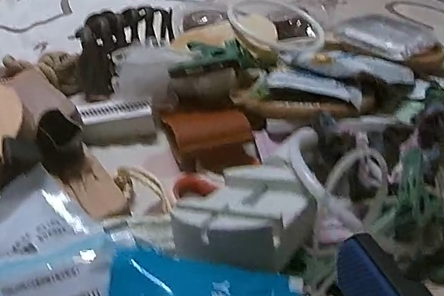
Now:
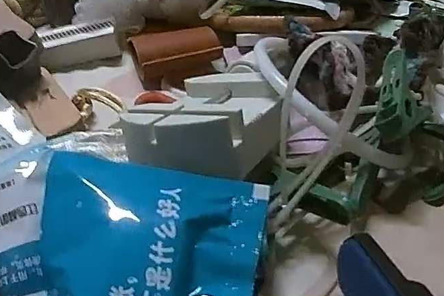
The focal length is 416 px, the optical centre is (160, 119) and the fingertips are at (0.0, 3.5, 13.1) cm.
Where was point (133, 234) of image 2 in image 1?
out of view
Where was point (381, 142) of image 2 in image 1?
[397, 234]
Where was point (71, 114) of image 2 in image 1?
[116, 196]
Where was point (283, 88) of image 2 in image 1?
[317, 192]
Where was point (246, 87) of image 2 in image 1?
[281, 184]
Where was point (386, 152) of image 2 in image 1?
[401, 242]
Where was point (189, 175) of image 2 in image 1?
[233, 269]
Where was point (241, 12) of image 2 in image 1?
[271, 97]
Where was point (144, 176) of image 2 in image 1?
[197, 271]
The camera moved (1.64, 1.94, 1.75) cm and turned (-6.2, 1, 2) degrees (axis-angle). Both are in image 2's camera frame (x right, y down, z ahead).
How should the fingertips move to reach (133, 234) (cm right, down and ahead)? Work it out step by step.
Match in image 1: out of view, so can't triangulate
Depth ~ 10.5 cm
Right of the camera = (x - centre x) * depth / focal length = (133 - 160) * 10.5 / 416 = -0.7 cm
Down from the camera = (y - centre y) * depth / focal length = (234 - 119) * 10.5 / 416 = 2.9 cm
From the fingertips = (right, down, depth) - fingertips = (-0.7, 2.9, 10.5) - (0.0, 3.5, 13.1) = (-0.7, -0.6, -2.6) cm
Between the fingers? maybe
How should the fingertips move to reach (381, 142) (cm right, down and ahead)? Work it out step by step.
Match in image 1: (397, 234)
Lens distortion: too large to triangulate
Depth ~ 13.9 cm
Right of the camera ~ 8.2 cm
Down from the camera ~ 0.9 cm
From the fingertips = (right, down, depth) - fingertips = (8.2, 0.9, 13.9) - (0.0, 3.5, 13.1) = (8.2, -2.6, 0.8) cm
Between the fingers? no
